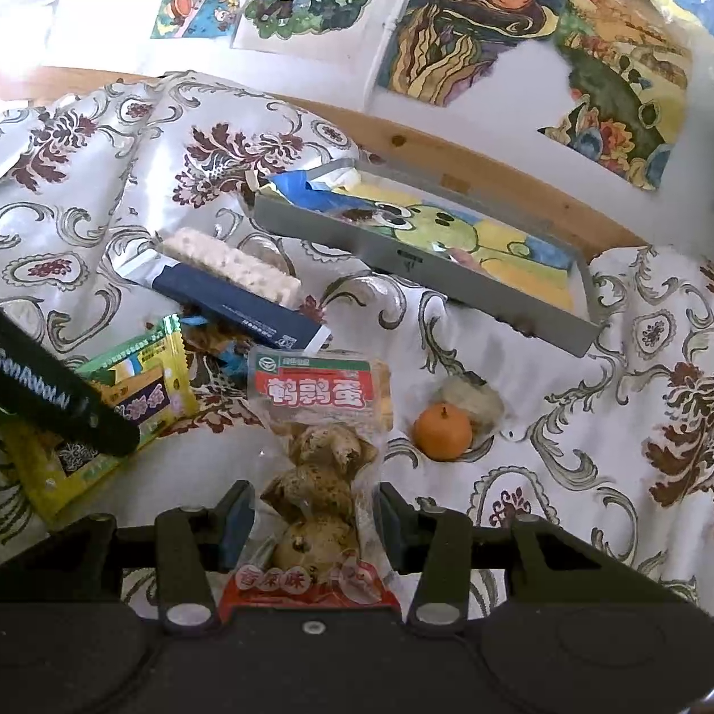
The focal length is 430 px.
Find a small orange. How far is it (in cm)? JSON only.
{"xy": [443, 433], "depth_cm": 24.8}
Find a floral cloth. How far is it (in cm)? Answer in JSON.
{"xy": [632, 443], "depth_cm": 26.8}
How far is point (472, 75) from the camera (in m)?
0.532
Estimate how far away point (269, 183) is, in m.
0.408
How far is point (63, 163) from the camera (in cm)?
34.8
